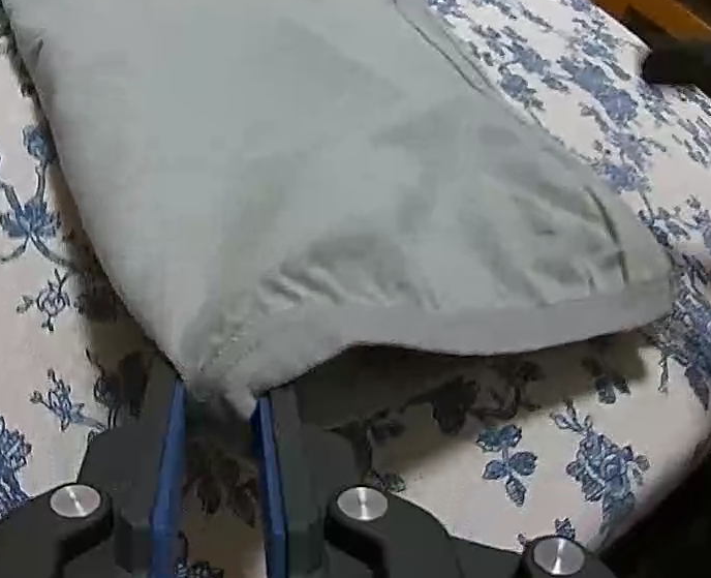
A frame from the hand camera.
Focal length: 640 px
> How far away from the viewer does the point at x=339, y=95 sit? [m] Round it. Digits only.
0.24
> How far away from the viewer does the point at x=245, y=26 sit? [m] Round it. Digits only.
0.26
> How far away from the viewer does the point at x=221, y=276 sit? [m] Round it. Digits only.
0.15
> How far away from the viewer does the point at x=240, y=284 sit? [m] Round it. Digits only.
0.15
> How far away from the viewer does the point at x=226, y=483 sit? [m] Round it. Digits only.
0.14
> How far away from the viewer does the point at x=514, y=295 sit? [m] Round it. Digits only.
0.18
